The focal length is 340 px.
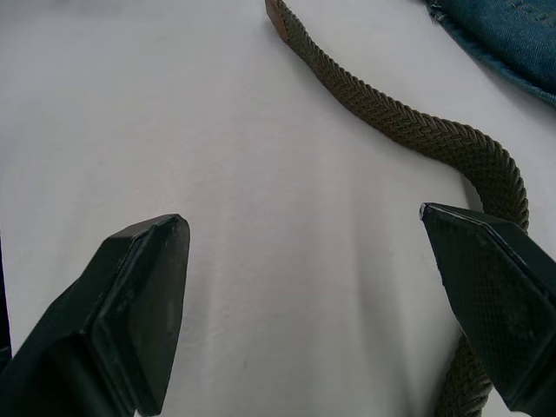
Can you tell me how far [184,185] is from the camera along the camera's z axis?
19.8 cm

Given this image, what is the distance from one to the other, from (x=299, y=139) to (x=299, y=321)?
10.8cm

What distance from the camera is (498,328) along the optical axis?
6.7 centimetres

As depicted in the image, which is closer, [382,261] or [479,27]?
[382,261]

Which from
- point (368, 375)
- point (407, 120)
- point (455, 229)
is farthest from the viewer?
point (407, 120)

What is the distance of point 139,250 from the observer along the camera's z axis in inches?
2.67

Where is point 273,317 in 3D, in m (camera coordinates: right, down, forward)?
(-0.002, 0.050, 0.152)

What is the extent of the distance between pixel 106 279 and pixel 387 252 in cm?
13.3

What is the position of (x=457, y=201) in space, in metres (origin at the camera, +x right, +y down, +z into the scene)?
(0.093, -0.002, 0.175)

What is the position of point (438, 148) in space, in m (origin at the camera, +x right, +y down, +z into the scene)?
(0.085, -0.030, 0.178)

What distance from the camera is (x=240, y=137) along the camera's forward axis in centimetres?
21.3

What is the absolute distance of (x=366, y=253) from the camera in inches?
6.47

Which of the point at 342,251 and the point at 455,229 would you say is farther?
the point at 342,251

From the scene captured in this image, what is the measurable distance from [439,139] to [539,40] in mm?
96

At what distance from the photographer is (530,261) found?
0.062 metres

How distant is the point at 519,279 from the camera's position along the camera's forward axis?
0.061m

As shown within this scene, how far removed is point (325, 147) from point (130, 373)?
0.544 feet

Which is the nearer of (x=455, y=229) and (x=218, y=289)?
(x=455, y=229)

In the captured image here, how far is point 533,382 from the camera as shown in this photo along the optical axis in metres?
0.060

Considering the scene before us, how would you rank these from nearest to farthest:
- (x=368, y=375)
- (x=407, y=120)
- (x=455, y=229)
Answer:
(x=455, y=229)
(x=368, y=375)
(x=407, y=120)

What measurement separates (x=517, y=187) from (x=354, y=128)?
92 mm

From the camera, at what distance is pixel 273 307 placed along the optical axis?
0.155m

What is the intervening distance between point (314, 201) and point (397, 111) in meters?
0.065
